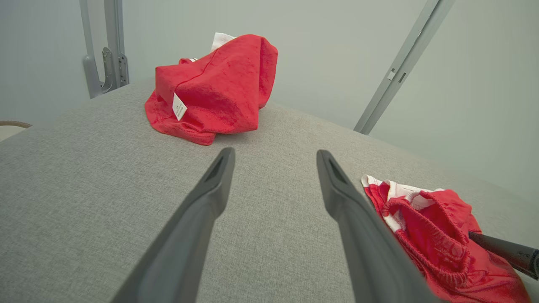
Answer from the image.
Planning a pinch grasp: is the crumpled red garment at pixel 214,88 narrower than the 0.3 meters finger gap? True or false? true
which one is more distant the red shorts at pixel 425,227 or the white tag at pixel 180,107 the white tag
From where this photo was taken, how far away is the crumpled red garment at pixel 214,88? I need it in metres. approx. 0.263 meters
